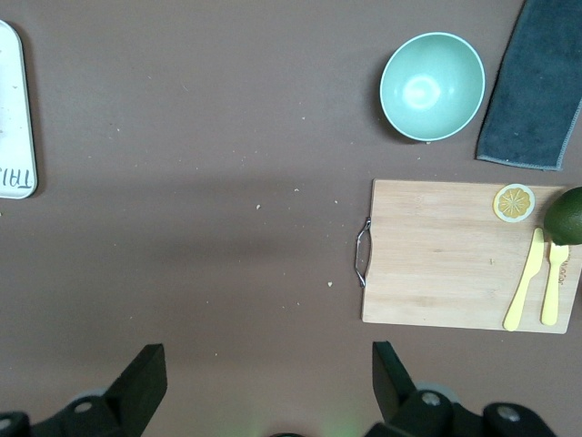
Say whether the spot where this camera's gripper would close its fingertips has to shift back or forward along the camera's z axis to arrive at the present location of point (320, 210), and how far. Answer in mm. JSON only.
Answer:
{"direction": "forward", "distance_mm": 384}

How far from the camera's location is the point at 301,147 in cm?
52.7

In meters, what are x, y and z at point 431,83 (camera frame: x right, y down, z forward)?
(0.191, -0.189, 0.483)

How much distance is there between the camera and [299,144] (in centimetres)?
52.6

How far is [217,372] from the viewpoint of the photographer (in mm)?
629

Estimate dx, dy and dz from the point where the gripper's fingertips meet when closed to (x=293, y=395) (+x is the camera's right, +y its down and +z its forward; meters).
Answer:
(0.011, 0.256, 0.466)

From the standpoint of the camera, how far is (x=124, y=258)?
1.936 feet

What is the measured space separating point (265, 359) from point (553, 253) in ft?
1.606

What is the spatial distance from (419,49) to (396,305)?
1.234 ft

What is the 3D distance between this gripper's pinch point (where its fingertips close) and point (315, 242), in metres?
0.400

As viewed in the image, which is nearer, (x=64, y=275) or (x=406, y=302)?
(x=406, y=302)

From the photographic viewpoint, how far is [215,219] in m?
0.562

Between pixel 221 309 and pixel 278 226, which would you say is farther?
pixel 221 309

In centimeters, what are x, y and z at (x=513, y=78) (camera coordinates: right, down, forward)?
(30.5, -19.5, 48.2)

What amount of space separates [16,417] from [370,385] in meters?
0.604

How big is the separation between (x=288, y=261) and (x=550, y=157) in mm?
416

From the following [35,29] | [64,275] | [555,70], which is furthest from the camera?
[64,275]

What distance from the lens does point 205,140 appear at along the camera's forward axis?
1.754 ft

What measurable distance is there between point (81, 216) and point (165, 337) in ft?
0.824

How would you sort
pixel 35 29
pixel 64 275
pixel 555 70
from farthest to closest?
1. pixel 64 275
2. pixel 35 29
3. pixel 555 70

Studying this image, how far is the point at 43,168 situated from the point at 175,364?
400 millimetres

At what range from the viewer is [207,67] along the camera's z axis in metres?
0.510

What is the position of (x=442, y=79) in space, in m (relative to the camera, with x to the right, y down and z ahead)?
(0.204, -0.192, 0.478)

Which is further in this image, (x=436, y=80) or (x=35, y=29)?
(x=35, y=29)

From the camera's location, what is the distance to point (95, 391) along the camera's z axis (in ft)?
2.156

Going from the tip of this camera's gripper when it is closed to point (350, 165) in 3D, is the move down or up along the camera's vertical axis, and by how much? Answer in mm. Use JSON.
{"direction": "up", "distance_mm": 142}

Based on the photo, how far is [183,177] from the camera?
550 millimetres
